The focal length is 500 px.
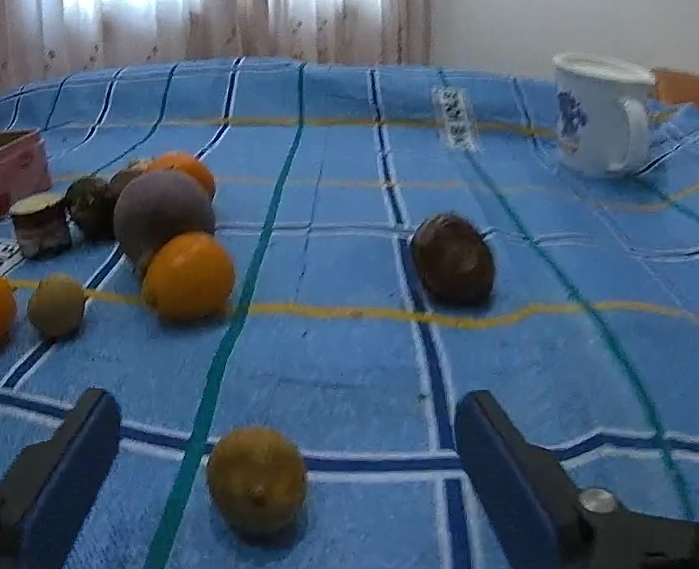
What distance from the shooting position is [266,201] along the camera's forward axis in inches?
12.22

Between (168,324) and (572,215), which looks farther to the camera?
(572,215)

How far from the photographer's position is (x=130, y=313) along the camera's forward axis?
0.20 m

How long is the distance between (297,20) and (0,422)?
1871 mm

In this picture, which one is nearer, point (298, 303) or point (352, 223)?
point (298, 303)

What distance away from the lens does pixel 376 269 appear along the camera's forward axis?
0.24 meters

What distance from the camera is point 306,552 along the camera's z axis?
115 mm

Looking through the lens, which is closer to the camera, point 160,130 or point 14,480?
point 14,480

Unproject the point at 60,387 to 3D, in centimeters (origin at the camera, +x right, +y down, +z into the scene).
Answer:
(-10.3, 3.9, 15.5)

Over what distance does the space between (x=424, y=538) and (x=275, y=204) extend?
0.761 feet

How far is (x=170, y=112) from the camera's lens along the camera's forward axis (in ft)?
1.61

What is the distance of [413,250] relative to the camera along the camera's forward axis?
221 millimetres

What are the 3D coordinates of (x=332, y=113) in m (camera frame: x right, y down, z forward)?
(-0.014, -0.170, 0.477)

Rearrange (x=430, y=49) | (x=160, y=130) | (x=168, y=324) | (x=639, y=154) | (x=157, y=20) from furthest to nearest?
(x=430, y=49) > (x=157, y=20) > (x=160, y=130) > (x=639, y=154) > (x=168, y=324)

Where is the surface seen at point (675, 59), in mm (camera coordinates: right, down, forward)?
(1598, -1018, 1816)

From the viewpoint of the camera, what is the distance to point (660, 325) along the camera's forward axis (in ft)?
0.63

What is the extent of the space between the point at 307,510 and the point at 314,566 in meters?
0.02

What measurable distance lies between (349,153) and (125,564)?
14.03 inches

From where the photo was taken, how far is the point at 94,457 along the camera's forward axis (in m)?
0.09

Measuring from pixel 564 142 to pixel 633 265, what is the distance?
201 mm

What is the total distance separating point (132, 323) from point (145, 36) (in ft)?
4.44

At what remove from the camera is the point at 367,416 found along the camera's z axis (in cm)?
15.7

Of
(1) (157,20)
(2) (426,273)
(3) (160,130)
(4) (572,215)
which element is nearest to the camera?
(2) (426,273)
